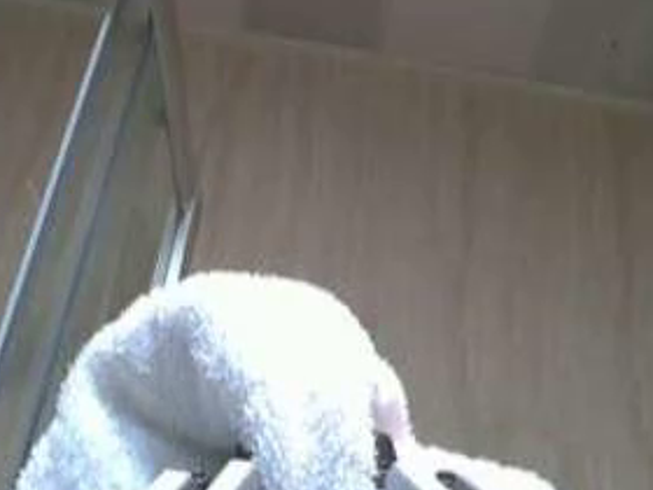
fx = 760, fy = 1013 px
**Guess how far the spot at pixel (x=460, y=358) is from the lens. (in m)**
Roughly 1.31 metres.

**Can you tell how far the spot at pixel (x=304, y=31) is from the camera? (in m)**
Roughly 1.50 metres.

**Can you tell how far the spot at pixel (x=376, y=17) is from the camera? (in m)**
It's about 1.46 metres away.

**Compare the depth of the spot at pixel (x=621, y=383) and the spot at pixel (x=278, y=395). Which is farther?**
The spot at pixel (x=621, y=383), I'd say.

**I want to know how far the spot at pixel (x=595, y=404) is from the camera. (in m)**
1.29 metres, roughly.

**What's the distance between the spot at pixel (x=376, y=17) and the spot at pixel (x=460, y=358)? (in m)**
They're about 0.51 metres apart.

**The spot at pixel (x=3, y=225) is how far from the camera? (in m)**
It's 1.39 metres away.

